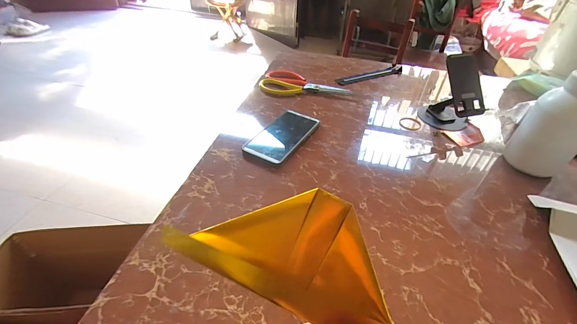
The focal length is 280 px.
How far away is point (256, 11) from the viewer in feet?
8.292

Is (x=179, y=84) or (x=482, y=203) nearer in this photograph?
(x=482, y=203)

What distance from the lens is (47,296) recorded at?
703 millimetres

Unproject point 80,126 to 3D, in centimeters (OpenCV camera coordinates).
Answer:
(-108.5, -18.5, 148.0)

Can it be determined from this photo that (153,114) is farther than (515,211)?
Yes

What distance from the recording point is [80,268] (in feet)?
2.568

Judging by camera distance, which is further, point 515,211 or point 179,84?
point 179,84

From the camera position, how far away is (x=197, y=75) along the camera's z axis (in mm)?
2080

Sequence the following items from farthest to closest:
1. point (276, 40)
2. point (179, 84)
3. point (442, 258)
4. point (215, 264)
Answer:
point (276, 40) > point (179, 84) > point (442, 258) > point (215, 264)

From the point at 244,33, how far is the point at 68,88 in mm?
1372

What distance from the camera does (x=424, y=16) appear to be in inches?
62.91

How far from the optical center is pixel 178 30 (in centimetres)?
231.9

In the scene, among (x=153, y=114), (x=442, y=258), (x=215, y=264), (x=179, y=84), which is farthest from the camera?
(x=179, y=84)

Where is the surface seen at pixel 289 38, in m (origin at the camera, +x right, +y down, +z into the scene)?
(0.005, -1.011, 2.310)

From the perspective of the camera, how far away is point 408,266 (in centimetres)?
33.5

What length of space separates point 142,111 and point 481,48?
7.855 feet

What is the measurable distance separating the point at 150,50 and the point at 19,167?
140.3 centimetres

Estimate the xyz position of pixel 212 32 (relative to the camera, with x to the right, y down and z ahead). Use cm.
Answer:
(-63.7, -109.5, 238.4)

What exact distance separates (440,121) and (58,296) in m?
1.008

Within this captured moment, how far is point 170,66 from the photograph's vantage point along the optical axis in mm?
2068

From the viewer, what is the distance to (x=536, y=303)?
1.007 ft

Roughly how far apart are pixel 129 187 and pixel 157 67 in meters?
1.015

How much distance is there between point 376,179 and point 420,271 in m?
0.150
